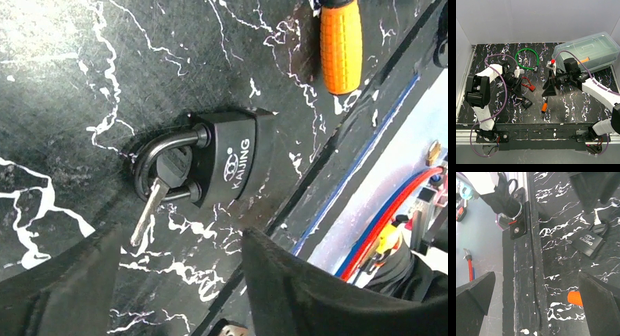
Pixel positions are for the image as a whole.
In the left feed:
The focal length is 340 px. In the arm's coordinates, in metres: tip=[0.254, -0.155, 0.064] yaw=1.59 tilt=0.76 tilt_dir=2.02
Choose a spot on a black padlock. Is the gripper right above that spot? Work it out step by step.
Black padlock: at (227, 168)
Where the gripper would land: (122, 186)
Gap right in the image ~ 0.051 m
Gap up in the image ~ 0.004 m
Image right, in the arm's axes = (cos(yaw), sin(yaw)) = (cos(1.59), sin(1.59)) = (-0.019, 1.000)
Image up, in the arm's axes = (-sin(yaw), cos(yaw)) = (-1.000, -0.019)
Move = gap right * image right + gap up * image up = 0.051 * (-0.019, 1.000) + 0.004 * (-1.000, -0.019) = (-0.005, 0.051) m
Target = tip + move = (0.254, -0.155) + (-0.005, 0.051) = (0.249, -0.104) m
Distance to move = sqrt((-0.005)**2 + 0.051**2) = 0.051 m
Lined up (within 0.02 m)? 0.051 >= 0.02, so no
